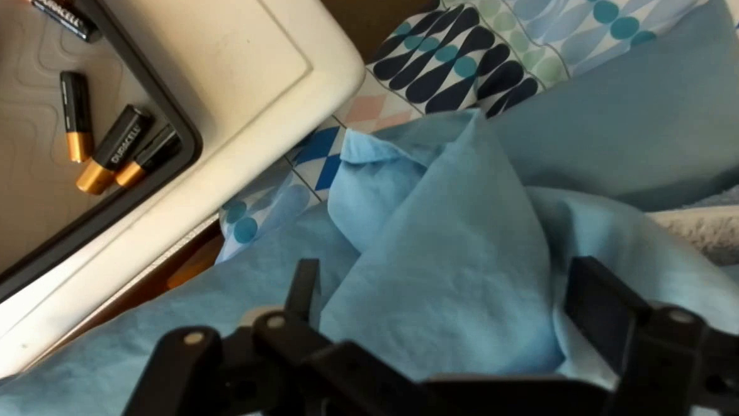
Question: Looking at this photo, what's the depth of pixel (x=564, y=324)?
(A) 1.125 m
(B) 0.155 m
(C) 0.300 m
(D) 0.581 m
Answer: (B)

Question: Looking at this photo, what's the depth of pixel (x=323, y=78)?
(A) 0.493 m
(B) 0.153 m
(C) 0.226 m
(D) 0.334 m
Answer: (C)

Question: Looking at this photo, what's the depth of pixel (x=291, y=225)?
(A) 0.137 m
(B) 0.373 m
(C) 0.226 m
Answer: (C)

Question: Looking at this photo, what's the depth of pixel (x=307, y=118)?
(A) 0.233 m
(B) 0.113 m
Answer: (A)

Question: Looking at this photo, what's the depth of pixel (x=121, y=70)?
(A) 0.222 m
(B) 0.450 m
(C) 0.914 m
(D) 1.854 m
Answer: (A)

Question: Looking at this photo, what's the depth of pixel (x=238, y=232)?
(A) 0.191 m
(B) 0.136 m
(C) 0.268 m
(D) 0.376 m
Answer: (C)

